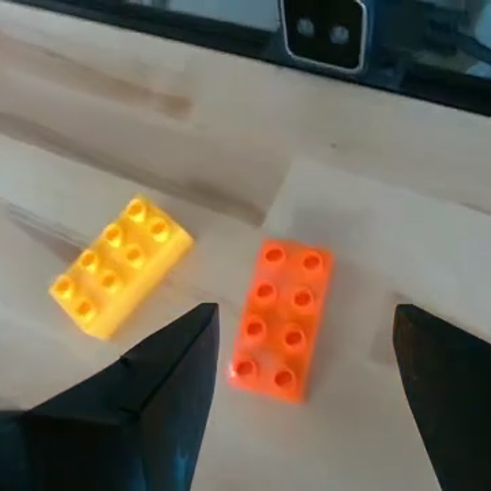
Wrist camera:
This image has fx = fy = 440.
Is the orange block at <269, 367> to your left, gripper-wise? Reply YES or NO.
YES

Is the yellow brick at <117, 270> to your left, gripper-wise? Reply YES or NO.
YES

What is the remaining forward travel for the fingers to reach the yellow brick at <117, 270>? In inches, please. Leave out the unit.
4

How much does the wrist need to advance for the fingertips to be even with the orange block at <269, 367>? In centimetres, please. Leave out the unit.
5

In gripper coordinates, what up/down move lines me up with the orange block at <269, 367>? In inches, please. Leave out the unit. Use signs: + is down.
2

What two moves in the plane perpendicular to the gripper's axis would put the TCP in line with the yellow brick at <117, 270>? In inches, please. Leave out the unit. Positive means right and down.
-3, 1

